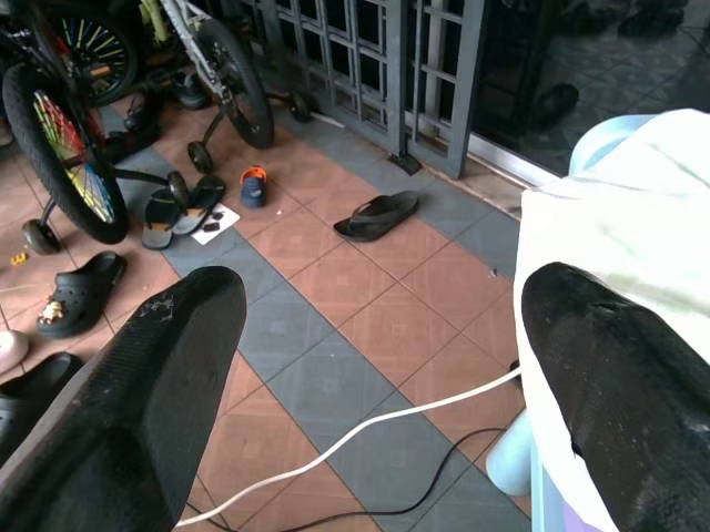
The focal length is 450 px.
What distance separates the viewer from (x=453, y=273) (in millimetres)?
1068

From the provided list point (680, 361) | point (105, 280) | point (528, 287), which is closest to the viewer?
point (680, 361)

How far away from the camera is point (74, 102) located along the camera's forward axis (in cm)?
112.9

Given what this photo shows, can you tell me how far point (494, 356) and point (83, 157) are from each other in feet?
3.523

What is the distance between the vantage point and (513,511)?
756 mm

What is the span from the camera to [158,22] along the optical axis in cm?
153.2

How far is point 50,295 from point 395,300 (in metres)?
0.816

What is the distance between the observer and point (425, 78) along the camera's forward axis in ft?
3.830

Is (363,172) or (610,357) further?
(363,172)

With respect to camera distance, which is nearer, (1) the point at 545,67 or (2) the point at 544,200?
(2) the point at 544,200

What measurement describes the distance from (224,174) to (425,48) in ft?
2.207

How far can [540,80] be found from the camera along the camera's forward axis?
1.054 metres

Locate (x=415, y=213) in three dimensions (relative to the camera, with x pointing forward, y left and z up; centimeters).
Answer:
(119.4, -15.2, 13.7)

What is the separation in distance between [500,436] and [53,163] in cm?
104.7

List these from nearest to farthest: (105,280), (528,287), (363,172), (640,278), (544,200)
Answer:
(528,287), (640,278), (544,200), (105,280), (363,172)

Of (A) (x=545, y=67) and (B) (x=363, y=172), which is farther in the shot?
(B) (x=363, y=172)

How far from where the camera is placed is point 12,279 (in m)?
1.147

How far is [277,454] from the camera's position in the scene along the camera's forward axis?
85.0 cm

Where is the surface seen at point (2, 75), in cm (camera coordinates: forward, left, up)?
(96.5, 76.8, 40.9)

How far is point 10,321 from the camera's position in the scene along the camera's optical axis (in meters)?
1.064

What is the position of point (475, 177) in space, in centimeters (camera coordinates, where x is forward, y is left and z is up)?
(123.3, -32.2, 24.0)

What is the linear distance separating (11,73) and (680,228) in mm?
1228

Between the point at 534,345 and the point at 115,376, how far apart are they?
8.3 cm
